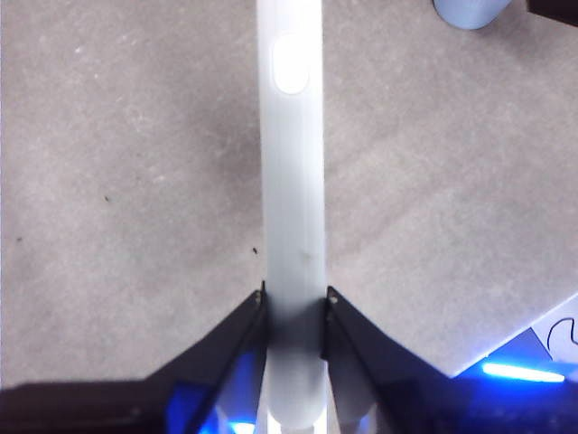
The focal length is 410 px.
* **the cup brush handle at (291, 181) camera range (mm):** 113
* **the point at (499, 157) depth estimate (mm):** 329
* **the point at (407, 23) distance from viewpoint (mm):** 354
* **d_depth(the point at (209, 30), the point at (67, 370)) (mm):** 54
